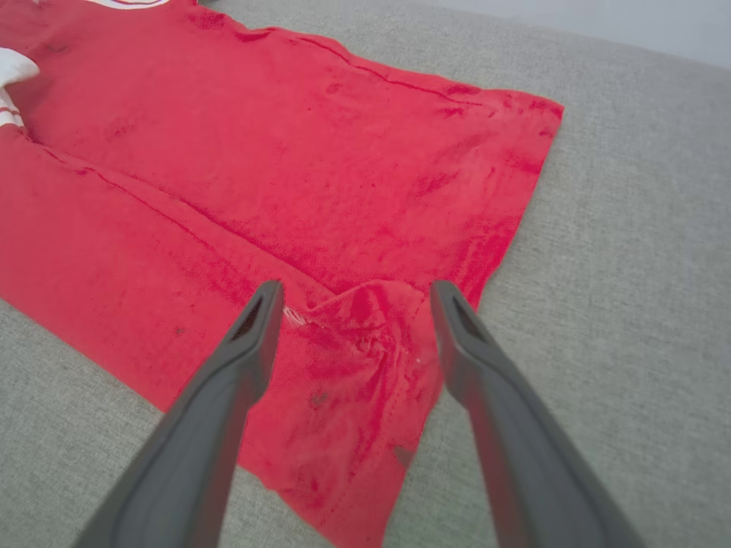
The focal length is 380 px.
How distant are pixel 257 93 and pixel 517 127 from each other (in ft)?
0.53

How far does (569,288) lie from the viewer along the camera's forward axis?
0.577ft

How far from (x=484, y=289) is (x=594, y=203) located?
8.1 cm

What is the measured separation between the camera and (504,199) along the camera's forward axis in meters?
0.19

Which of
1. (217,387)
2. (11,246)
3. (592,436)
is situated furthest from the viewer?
(11,246)

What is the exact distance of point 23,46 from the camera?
0.859 feet

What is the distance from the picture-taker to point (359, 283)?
0.17 m

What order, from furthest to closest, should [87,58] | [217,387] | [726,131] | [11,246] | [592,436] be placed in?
[87,58], [726,131], [11,246], [592,436], [217,387]

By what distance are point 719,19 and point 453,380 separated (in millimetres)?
511

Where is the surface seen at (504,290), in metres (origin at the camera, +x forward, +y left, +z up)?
(0.175, -0.064, -0.007)

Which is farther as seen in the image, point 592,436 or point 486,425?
point 592,436

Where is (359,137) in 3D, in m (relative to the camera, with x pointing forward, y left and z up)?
(0.215, 0.004, 0.080)

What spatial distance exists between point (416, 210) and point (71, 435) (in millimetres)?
189

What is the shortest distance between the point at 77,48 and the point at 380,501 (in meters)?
0.37

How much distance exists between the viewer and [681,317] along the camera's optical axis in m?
0.17

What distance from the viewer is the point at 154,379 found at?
0.517 ft

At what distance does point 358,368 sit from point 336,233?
2.69 inches

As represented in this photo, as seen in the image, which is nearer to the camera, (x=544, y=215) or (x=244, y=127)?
(x=544, y=215)

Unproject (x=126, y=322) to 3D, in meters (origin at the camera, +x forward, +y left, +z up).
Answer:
(0.168, 0.112, -0.022)

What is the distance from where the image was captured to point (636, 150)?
0.21 metres

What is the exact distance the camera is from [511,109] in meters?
0.22

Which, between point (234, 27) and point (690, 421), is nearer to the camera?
point (690, 421)

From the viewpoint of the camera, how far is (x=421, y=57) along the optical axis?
0.26 meters
